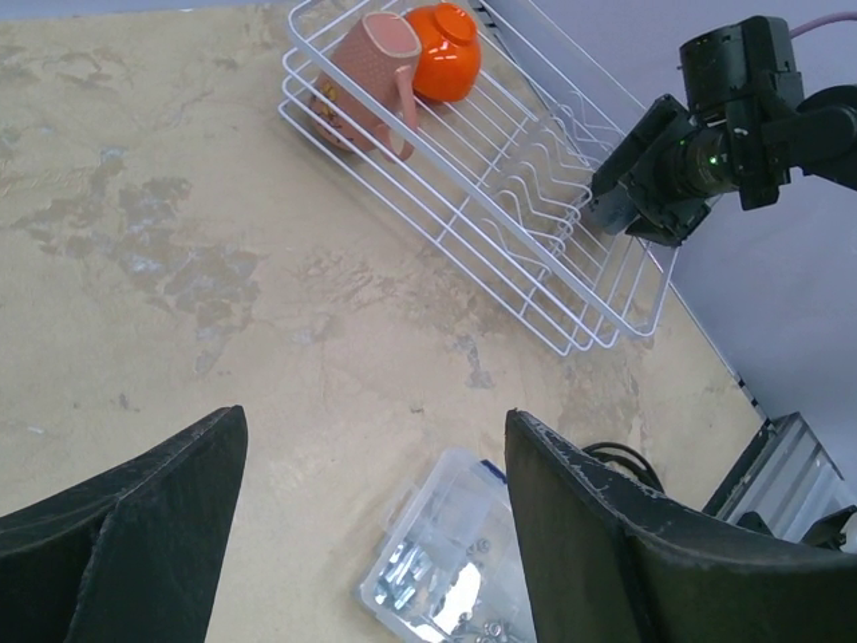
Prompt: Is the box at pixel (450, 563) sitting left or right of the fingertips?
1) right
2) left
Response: 1

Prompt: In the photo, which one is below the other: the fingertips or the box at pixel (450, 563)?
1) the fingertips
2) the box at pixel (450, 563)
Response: 2

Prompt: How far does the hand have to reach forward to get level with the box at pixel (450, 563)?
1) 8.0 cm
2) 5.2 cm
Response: 1

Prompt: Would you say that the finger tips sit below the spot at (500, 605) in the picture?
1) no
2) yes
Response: 1

